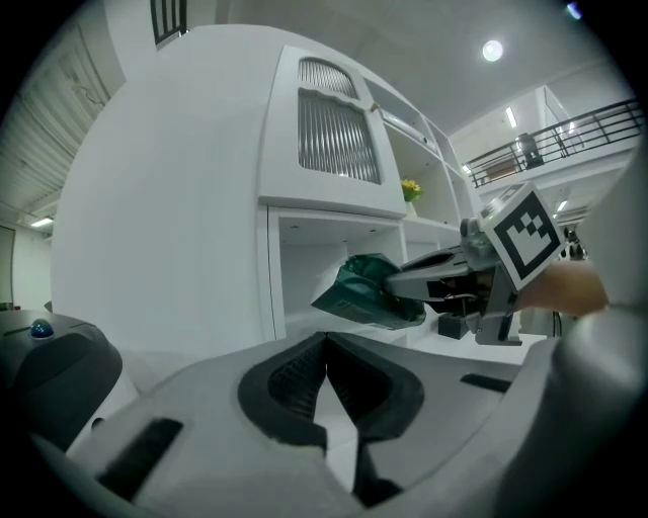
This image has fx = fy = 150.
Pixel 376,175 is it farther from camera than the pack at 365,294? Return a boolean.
true

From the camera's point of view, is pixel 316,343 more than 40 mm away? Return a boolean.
true

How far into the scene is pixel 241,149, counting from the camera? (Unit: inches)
7.7 in

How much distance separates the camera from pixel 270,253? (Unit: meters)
0.204 m

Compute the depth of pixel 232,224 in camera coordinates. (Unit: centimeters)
19.1 cm

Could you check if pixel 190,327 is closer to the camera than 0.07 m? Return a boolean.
false

